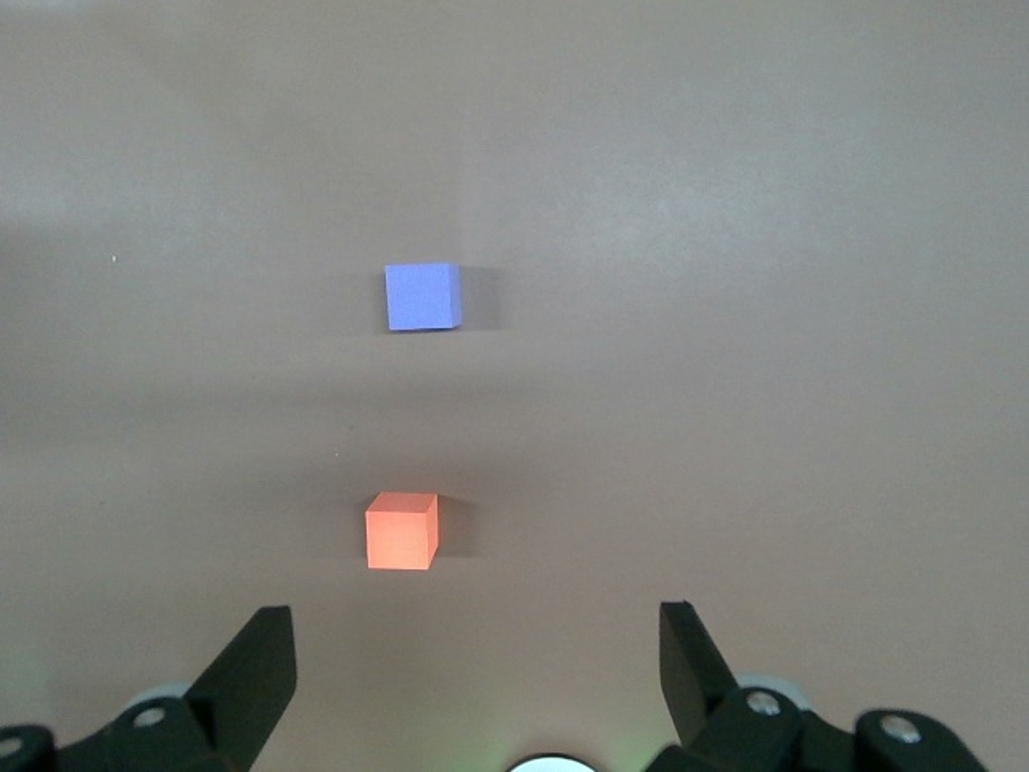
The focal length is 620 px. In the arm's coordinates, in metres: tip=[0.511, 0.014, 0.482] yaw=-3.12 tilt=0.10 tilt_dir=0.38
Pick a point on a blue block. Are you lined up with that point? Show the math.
Blue block: at (423, 293)
Spot straight below the gripper: (546, 376)
Error right in the image ≈ -0.112 m
Error up in the image ≈ 0.085 m
Image right, in the arm's axes = (cos(yaw), sin(yaw)) = (cos(-3.12), sin(-3.12)) = (-1.000, -0.022)
Image up, in the arm's axes = (-sin(yaw), cos(yaw)) = (0.022, -1.000)
Move = error right × image right + error up × image up = -0.112 × (-1.000, -0.022) + 0.085 × (0.022, -1.000) = (0.114, -0.083) m
New position = tip + move = (0.511, 0.014) + (0.114, -0.083) = (0.625, -0.069) m
Distance to move = √(0.114² + (-0.083)²) = 0.141 m
Lined up (within 0.02 m)? 0.141 ≥ 0.02, so no
